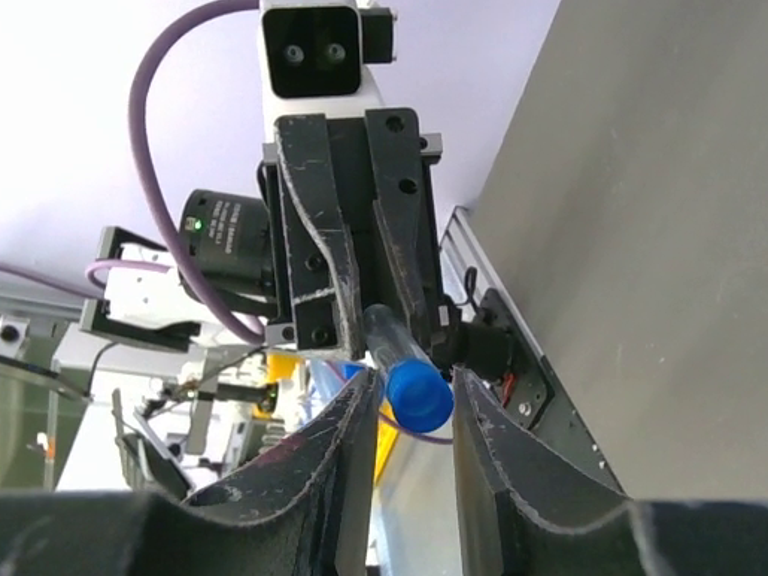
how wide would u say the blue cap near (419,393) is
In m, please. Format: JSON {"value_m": 0.011}
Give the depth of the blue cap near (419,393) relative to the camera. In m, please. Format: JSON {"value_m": 0.116}
